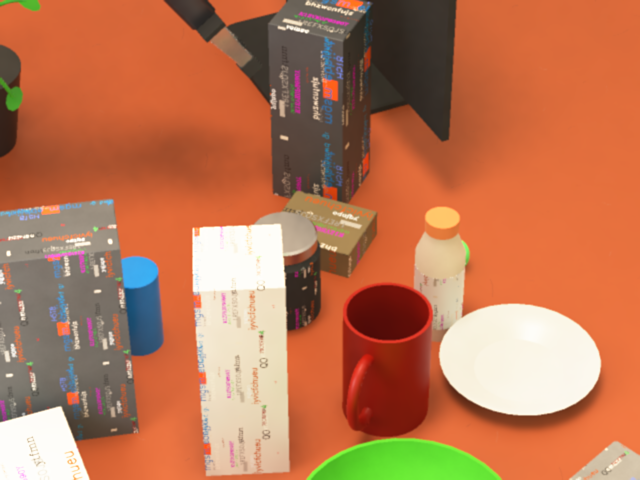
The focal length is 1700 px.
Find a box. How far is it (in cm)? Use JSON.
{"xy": [320, 97], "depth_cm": 161.0}
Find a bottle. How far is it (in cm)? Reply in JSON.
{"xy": [441, 268], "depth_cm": 148.9}
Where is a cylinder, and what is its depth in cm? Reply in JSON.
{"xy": [143, 305], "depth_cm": 149.4}
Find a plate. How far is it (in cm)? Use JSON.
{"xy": [519, 359], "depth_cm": 152.1}
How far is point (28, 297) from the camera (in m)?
1.341
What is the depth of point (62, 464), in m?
1.358
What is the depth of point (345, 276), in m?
1.612
